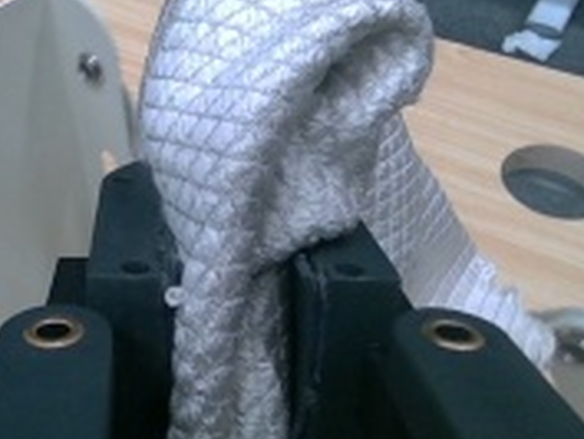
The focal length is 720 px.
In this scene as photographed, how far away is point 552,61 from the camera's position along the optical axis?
1440 millimetres

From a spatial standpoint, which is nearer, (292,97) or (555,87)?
(292,97)

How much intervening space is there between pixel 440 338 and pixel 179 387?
0.029 m

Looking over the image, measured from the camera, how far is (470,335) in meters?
0.078

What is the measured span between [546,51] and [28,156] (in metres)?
1.407

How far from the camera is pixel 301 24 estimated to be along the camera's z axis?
8.1cm

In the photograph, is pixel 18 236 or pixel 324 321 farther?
pixel 18 236

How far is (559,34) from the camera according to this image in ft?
4.846

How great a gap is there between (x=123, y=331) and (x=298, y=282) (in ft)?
0.069

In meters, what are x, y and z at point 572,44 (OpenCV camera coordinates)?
(0.521, -0.334, 1.477)

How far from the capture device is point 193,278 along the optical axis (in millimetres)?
81

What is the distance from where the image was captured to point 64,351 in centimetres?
6.7

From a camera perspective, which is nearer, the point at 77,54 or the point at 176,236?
the point at 176,236

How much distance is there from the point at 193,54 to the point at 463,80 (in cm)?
35.8

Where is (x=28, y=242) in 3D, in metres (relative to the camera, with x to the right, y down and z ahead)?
(-0.083, 0.008, 0.216)

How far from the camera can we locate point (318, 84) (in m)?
0.084

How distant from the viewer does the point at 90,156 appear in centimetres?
20.9
